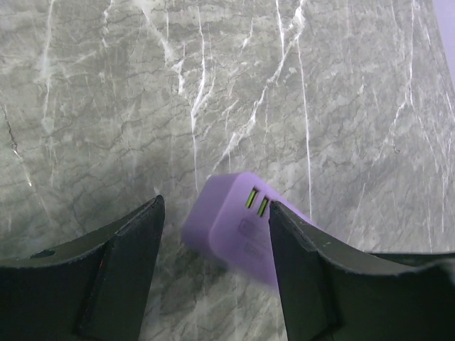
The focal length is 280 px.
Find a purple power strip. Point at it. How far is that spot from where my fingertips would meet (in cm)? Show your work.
Where the fingertips would meet: pixel (215, 205), depth ≈ 14.9 cm
Purple power strip: pixel (226, 224), depth ≈ 14.2 cm
Forward = object depth - fingertip depth = 14.2 - 14.9 = -0.7 cm
Right of the fingertips ≈ 0.6 cm
Down from the fingertips ≈ 0.9 cm
Straight-line distance = √(forward² + right² + down²) = √((-0.7)² + 0.6² + 0.9²) = 1.3 cm
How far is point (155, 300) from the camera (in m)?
0.15
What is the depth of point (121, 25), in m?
0.15
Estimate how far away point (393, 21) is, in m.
0.35
